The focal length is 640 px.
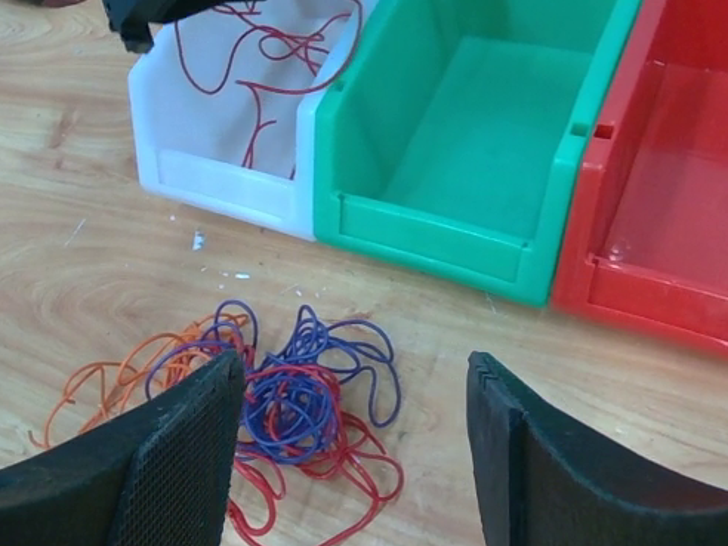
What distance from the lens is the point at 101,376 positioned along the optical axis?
1.162 feet

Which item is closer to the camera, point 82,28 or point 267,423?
point 267,423

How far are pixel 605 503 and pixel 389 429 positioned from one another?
0.245m

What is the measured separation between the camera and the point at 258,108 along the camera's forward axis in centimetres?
41.8

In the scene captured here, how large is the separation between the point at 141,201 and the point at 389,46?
19.4 cm

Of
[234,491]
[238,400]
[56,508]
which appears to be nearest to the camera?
[56,508]

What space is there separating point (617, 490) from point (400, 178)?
0.302 meters

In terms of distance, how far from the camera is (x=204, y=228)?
388 millimetres

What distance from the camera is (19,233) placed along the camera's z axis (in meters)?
0.431

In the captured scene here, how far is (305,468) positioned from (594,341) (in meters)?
0.148

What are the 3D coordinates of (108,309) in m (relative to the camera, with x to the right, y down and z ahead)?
(-0.151, 0.022, 0.380)

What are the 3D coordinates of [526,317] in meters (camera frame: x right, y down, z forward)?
(0.079, 0.022, 0.307)

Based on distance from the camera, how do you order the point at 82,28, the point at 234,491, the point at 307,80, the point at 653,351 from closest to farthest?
the point at 653,351, the point at 234,491, the point at 307,80, the point at 82,28

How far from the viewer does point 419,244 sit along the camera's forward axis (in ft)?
0.976

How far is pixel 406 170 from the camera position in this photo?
0.363m

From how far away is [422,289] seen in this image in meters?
0.329

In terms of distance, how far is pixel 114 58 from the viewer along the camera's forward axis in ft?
1.605

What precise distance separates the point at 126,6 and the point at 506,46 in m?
0.219

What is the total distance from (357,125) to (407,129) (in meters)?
0.059

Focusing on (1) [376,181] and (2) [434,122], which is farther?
(2) [434,122]

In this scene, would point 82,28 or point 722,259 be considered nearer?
point 722,259

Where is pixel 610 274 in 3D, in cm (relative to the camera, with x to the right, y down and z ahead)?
(10.1, 0.1, 25.7)

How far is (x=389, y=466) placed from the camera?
11.48 inches
